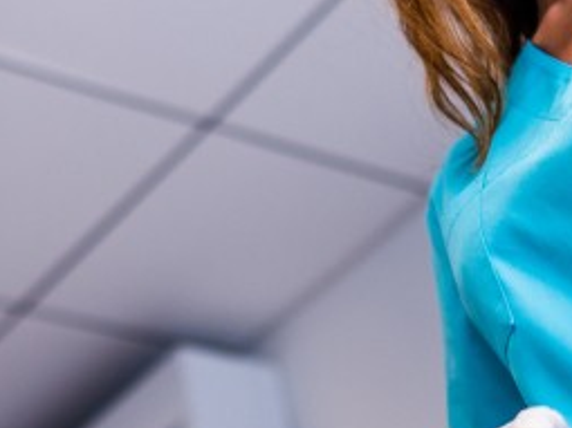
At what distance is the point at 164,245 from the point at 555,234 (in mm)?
2284

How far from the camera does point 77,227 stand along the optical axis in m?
3.43

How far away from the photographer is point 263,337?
3.86 m

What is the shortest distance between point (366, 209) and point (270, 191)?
0.20 m

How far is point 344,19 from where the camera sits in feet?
9.83

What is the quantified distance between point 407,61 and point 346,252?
59 cm

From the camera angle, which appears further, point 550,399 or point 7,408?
point 7,408

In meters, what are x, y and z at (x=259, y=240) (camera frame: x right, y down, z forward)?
(-0.05, 0.05, 3.54)

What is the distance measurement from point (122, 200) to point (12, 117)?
317 mm

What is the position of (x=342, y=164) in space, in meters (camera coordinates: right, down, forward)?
(0.09, -0.08, 3.36)

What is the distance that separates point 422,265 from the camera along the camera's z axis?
11.4 ft

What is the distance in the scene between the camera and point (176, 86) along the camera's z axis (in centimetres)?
311

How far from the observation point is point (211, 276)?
3632mm

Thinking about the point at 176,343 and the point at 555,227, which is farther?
the point at 176,343

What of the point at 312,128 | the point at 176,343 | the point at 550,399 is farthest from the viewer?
the point at 176,343

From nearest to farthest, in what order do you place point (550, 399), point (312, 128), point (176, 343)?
point (550, 399)
point (312, 128)
point (176, 343)

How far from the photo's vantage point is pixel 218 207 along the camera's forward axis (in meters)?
3.42

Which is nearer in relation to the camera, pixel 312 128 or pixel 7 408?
pixel 312 128

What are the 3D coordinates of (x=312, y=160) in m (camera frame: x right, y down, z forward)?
(0.04, -0.09, 3.33)

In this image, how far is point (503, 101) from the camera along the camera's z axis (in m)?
1.43

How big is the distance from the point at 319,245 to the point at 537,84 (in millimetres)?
2206

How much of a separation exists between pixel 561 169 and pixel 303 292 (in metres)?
2.49

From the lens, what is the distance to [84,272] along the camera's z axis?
356 centimetres
